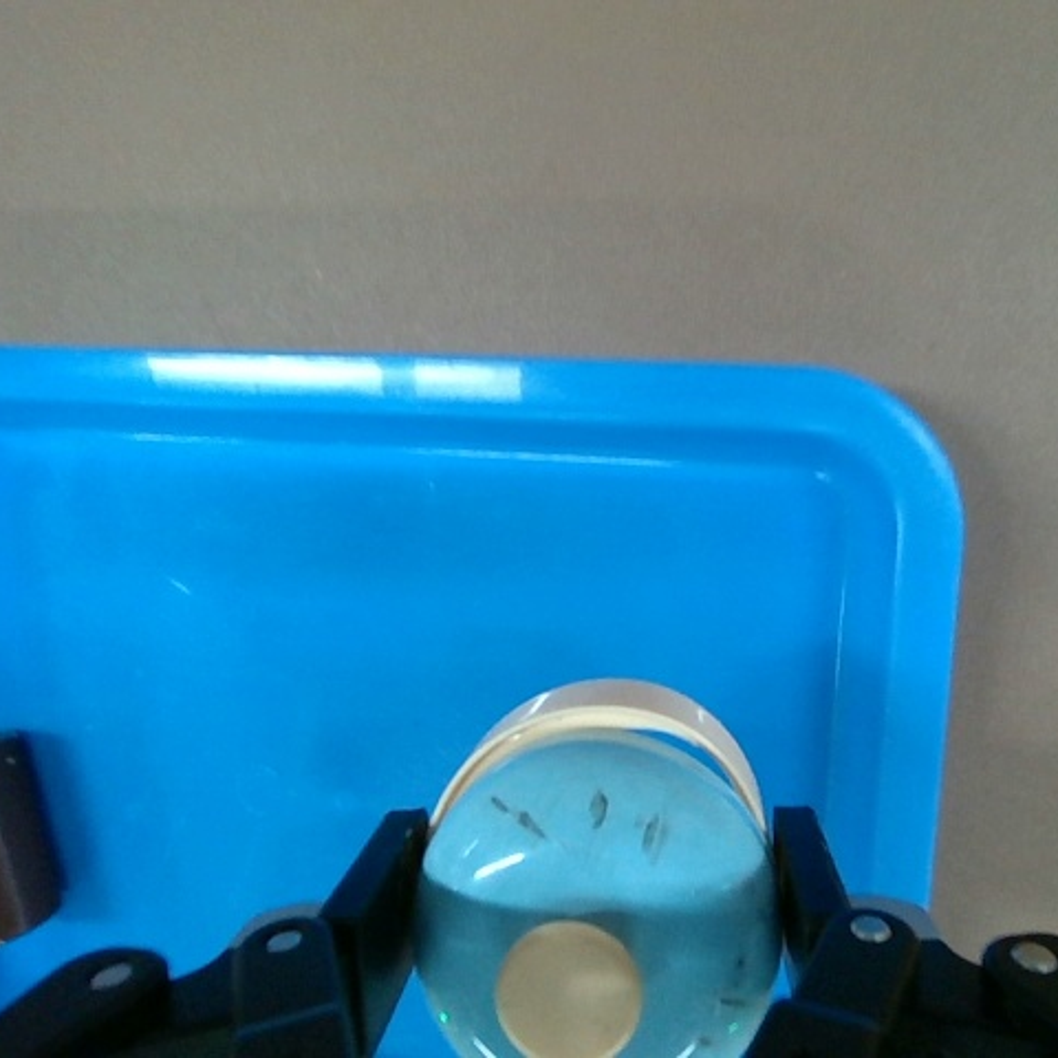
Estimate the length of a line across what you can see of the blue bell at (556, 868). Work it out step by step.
Real size ≈ 5.3 cm
Edges: (422, 868), (772, 868)
Size in pixels = 772 - 422 = 350 px
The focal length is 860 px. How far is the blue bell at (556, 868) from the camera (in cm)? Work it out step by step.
Depth = focal length · real size / size in pixels = 860 · 5.3 / 350 = 13.0 cm
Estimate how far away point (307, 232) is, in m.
0.237
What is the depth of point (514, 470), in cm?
23.3
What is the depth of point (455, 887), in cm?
12.4
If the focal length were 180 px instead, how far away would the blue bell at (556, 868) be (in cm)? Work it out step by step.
Depth = focal length · real size / size in pixels = 180 · 5.3 / 350 = 2.7 cm
